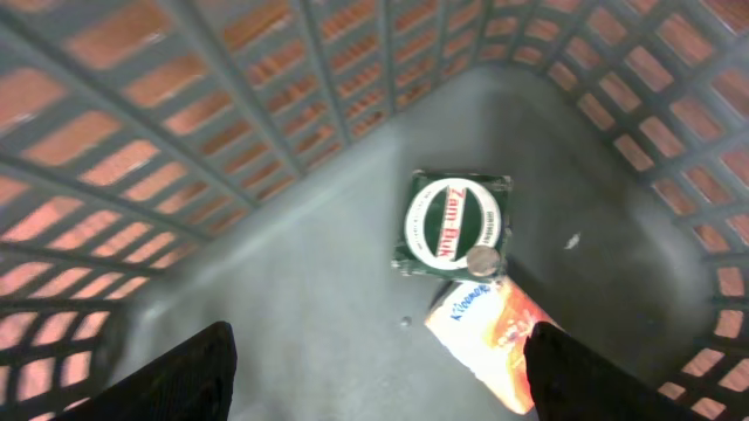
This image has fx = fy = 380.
With the gripper opened to 30 millimeters, will the green pack near (457, 221) fit between the fingers?
[a] No
[b] Yes
Answer:
[a]
Checking: how far is the green pack near (457, 221) from my camera right now?
[a] 72 millimeters
[b] 126 millimeters
[c] 221 millimeters
[d] 386 millimeters
Answer:
[c]
